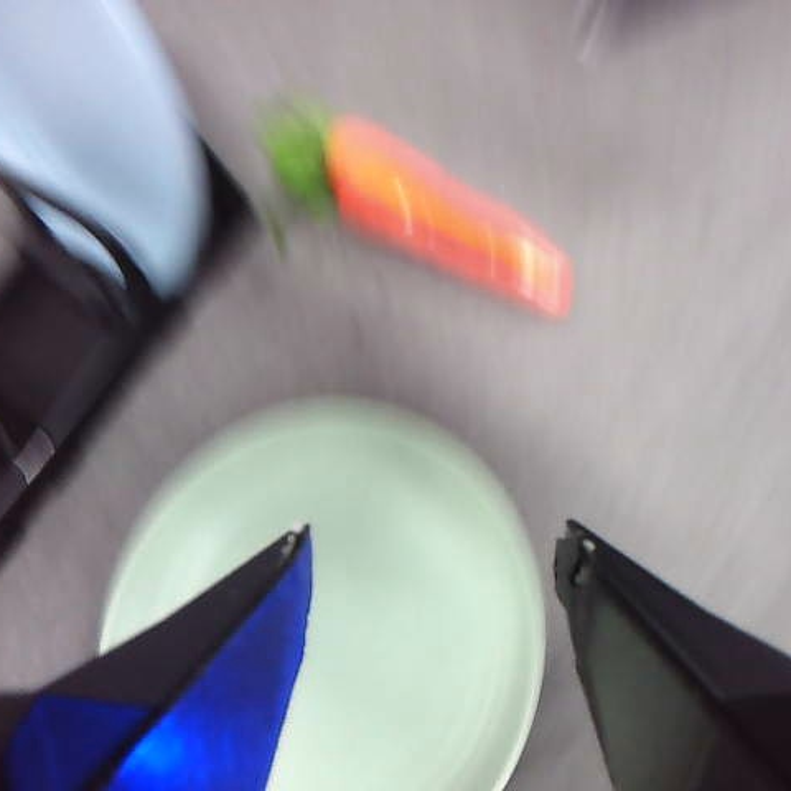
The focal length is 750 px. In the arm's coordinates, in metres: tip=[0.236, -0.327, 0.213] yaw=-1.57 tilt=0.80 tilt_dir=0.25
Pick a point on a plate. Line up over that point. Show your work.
Plate: pixel (378, 577)
Where the gripper would land: (562, 650)
Error right in the image ≈ -0.079 m
Error up in the image ≈ 0.032 m
Image right, in the arm's axes = (cos(yaw), sin(yaw)) = (cos(-1.57), sin(-1.57)) = (0.001, -1.000)
Image up, in the arm's axes = (-sin(yaw), cos(yaw)) = (1.000, 0.001)
Move = error right × image right + error up × image up = -0.079 × (0.001, -1.000) + 0.032 × (1.000, 0.001) = (0.032, 0.079) m
New position = tip + move = (0.236, -0.327) + (0.032, 0.079) = (0.268, -0.248) m
Length of the move = √(0.032² + 0.079²) = 0.085 m
Lined up before the move (within 0.02 m)? 0.085 ≥ 0.02, so no
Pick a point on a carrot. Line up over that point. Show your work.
Carrot: pixel (450, 216)
Where the gripper would land: (562, 650)
Error right in the image ≈ -0.039 m
Error up in the image ≈ 0.213 m
Image right, in the arm's axes = (cos(yaw), sin(yaw)) = (cos(-1.57), sin(-1.57)) = (0.001, -1.000)
Image up, in the arm's axes = (-sin(yaw), cos(yaw)) = (1.000, 0.001)
Move = error right × image right + error up × image up = -0.039 × (0.001, -1.000) + 0.213 × (1.000, 0.001) = (0.213, 0.039) m
New position = tip + move = (0.236, -0.327) + (0.213, 0.039) = (0.449, -0.288) m
Length of the move = √(0.213² + 0.039²) = 0.217 m
Lined up before the move (within 0.02 m)? 0.217 ≥ 0.02, so no
